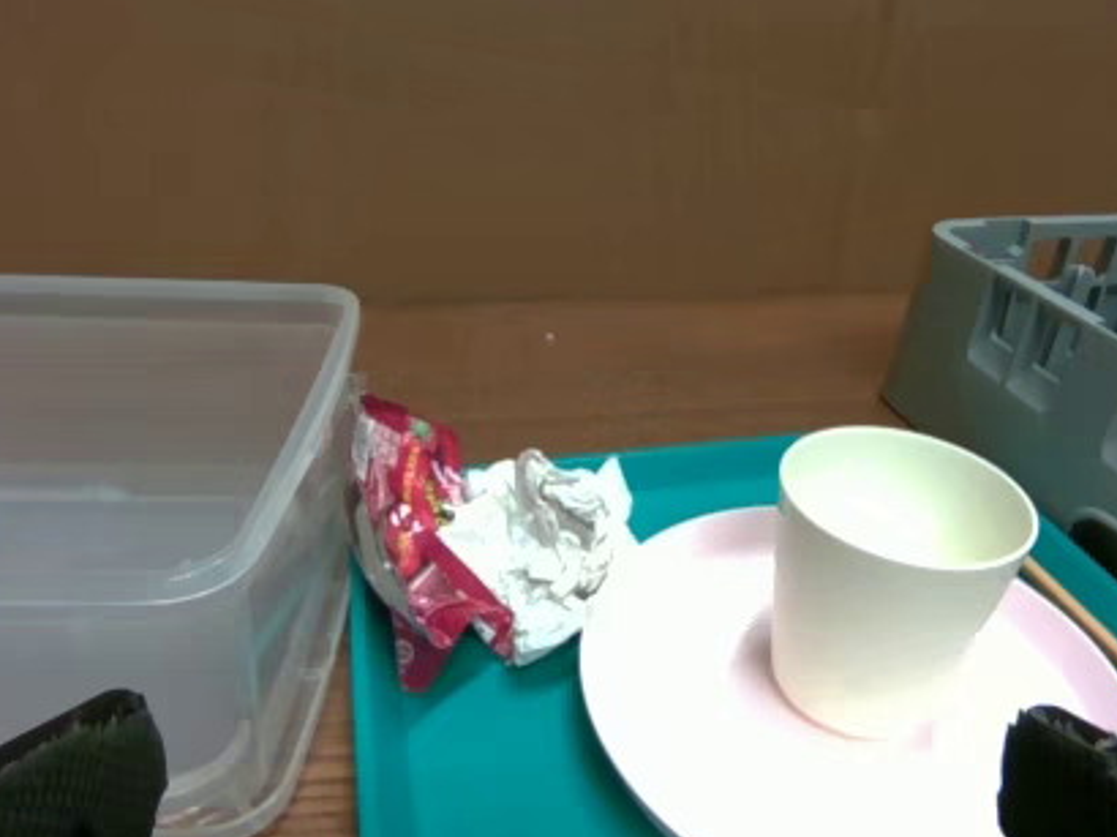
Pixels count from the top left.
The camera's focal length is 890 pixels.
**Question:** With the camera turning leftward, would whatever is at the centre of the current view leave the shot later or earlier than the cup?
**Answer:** later

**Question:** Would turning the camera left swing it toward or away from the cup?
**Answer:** away from

